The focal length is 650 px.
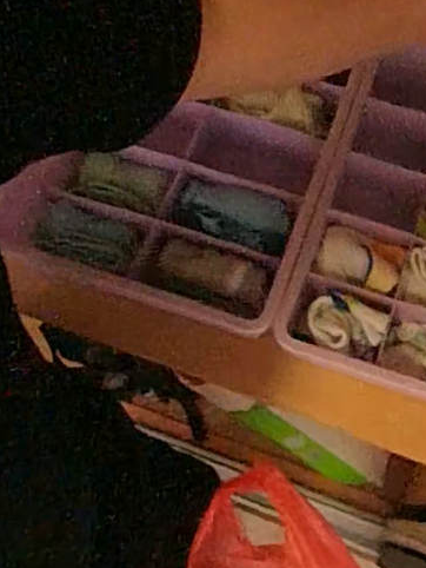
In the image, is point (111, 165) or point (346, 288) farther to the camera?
point (111, 165)

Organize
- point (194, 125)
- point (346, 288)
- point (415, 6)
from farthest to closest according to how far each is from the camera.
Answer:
point (194, 125)
point (346, 288)
point (415, 6)

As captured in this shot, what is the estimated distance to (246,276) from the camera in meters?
0.531

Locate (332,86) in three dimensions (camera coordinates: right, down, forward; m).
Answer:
(0.104, -0.174, 0.557)

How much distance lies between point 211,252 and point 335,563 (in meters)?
0.264

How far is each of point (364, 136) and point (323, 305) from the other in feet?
0.523

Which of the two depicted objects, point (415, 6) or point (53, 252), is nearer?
point (415, 6)

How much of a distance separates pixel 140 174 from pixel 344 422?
0.272 metres

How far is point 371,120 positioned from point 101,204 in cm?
24.1

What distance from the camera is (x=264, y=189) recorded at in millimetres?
548

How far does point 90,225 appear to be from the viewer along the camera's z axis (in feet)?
1.797

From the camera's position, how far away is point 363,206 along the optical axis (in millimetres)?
541

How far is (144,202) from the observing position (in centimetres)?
55.5

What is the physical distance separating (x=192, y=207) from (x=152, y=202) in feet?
0.111

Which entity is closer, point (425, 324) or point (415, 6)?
point (415, 6)

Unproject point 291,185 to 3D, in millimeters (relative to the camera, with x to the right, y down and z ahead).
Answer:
(66, -83, 545)

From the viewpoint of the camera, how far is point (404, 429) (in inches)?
21.21

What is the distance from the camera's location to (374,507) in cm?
103.4

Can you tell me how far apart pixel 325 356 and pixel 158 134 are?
0.243 meters

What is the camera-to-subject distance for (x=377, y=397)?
0.546m

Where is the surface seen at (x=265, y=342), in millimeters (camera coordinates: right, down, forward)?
(45, 49, 557)

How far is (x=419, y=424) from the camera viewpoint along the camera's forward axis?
1.749ft

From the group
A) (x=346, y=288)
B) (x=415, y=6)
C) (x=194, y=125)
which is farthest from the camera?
(x=194, y=125)
